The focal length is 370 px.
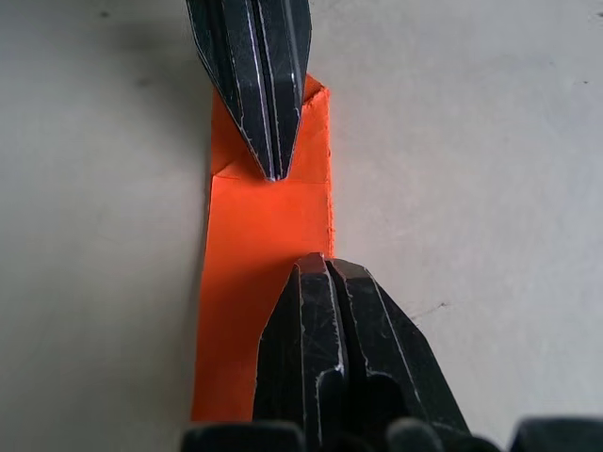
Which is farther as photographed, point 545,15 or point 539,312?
point 545,15

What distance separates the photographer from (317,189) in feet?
0.38

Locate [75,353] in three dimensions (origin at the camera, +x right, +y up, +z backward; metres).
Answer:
(-0.059, -0.034, -0.096)

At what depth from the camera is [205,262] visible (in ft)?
0.35

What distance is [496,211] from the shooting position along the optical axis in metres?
0.12

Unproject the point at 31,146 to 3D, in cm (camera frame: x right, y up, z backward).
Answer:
(-8.5, 2.4, -11.4)

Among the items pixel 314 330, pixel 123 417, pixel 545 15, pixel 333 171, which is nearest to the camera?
pixel 314 330

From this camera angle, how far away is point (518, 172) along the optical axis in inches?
4.75

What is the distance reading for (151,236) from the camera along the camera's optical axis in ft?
0.35

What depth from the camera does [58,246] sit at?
105mm

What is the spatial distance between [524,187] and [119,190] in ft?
0.42

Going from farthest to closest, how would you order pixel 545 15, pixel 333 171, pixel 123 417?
pixel 545 15
pixel 333 171
pixel 123 417

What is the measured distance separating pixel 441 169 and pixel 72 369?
0.12 meters

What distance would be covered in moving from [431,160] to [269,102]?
5.6 cm

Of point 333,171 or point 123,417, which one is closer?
point 123,417

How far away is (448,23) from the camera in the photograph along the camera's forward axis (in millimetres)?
140

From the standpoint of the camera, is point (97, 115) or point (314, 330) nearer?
point (314, 330)

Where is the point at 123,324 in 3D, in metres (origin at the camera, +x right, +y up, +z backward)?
(-0.048, -0.027, -0.099)

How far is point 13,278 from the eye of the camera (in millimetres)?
101

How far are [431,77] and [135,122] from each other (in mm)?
103

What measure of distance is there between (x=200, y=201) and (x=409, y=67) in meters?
0.09

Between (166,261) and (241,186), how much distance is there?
0.03 m

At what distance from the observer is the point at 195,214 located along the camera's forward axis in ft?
0.36
